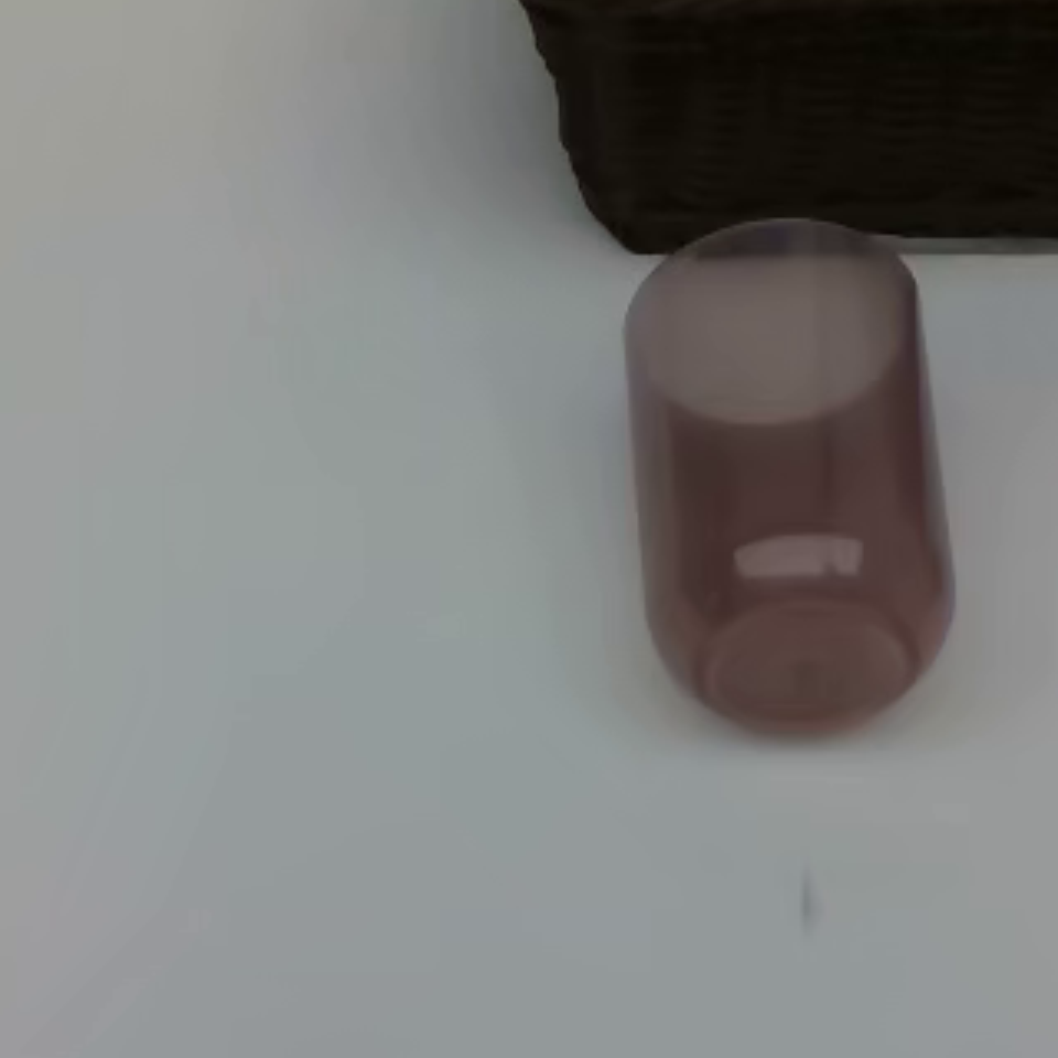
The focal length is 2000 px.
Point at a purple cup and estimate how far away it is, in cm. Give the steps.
Pixel: (778, 481)
Edge pixels: (763, 222), (812, 735)
Apparent size = sqrt((812 - 763)^2 + (735 - 222)^2) = 515 px
Real size ≈ 11.2 cm
Distance = focal length * real size / apparent size = 2000 * 11.2 / 515 = 43.5 cm
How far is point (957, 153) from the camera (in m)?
0.475
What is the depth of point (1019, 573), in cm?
45.1
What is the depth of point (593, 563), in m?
0.455
